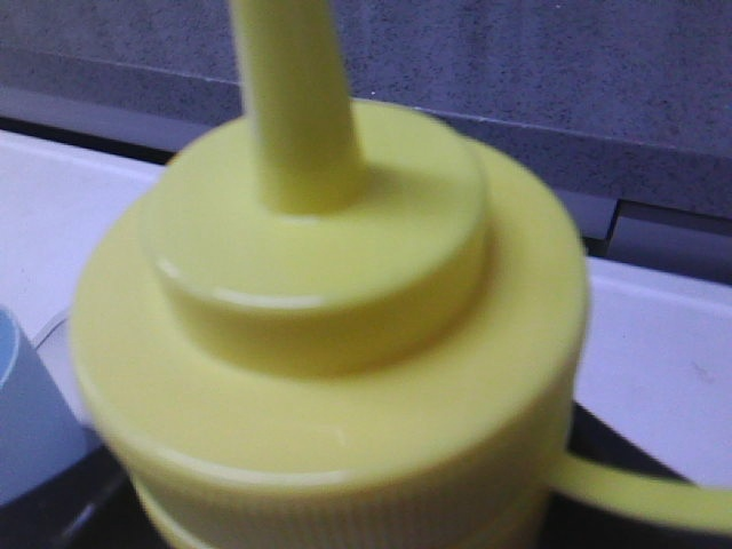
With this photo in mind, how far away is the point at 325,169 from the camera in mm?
62

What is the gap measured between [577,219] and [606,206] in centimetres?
2.1

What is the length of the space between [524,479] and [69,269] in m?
0.422

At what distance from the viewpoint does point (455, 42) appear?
1.319ft

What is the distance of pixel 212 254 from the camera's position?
61mm

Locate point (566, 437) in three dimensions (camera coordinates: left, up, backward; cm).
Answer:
(-2.6, -2.2, -7.2)

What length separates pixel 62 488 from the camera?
6.8 cm

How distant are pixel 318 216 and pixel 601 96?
327 mm

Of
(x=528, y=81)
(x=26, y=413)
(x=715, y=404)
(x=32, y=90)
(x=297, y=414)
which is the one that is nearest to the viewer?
(x=297, y=414)

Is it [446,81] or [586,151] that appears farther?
[446,81]

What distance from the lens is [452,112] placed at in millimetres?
341

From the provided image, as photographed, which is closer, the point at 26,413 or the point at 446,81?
the point at 26,413

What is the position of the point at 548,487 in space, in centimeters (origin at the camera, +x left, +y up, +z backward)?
(-2.3, -2.8, -6.9)

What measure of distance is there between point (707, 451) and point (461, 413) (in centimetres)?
29.2

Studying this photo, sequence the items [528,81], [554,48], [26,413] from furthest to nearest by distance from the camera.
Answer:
[554,48]
[528,81]
[26,413]

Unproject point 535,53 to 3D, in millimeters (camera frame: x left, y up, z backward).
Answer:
(-117, 141, -383)

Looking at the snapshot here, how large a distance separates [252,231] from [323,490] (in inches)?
1.10

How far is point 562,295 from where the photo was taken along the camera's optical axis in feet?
0.212

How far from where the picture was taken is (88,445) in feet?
0.881

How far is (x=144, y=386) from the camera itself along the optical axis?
60mm

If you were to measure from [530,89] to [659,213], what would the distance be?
0.111m

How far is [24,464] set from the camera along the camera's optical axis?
22.1 centimetres

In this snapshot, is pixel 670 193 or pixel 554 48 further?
pixel 554 48
